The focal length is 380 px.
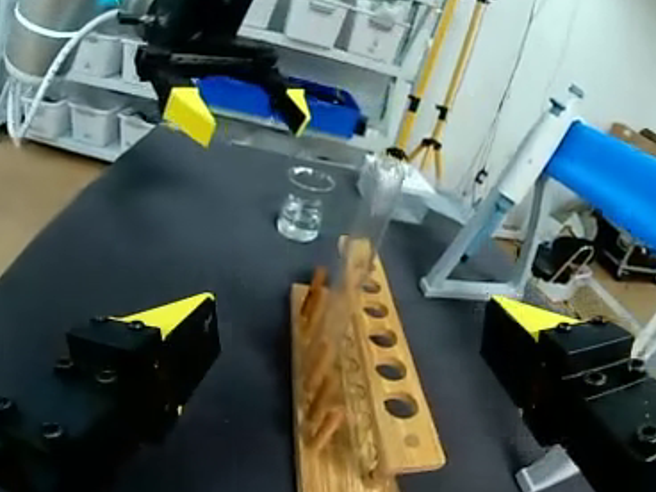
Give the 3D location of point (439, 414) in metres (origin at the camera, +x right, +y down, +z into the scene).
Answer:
(0.097, 0.160, 0.312)

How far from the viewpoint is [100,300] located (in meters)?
0.313

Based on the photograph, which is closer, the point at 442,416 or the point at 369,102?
the point at 442,416

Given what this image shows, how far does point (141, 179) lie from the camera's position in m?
0.523

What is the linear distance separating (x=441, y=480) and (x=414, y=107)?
5.795 ft

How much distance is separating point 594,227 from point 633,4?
2.041 meters

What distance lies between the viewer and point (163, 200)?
0.493 metres

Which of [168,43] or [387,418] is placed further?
[168,43]

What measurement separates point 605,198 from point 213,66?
1.231ft

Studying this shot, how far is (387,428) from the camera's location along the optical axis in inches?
7.81

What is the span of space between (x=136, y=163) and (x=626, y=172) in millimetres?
664

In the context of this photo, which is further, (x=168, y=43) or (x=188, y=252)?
(x=188, y=252)

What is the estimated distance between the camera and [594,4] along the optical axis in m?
1.950

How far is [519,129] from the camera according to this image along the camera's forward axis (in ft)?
8.138

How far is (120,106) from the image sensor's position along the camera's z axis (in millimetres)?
1923

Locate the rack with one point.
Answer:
(357,387)

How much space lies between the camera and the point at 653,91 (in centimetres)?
237.2

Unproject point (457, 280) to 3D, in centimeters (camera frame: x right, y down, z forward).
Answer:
(18.4, 5.5, 52.2)

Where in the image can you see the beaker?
(303, 202)
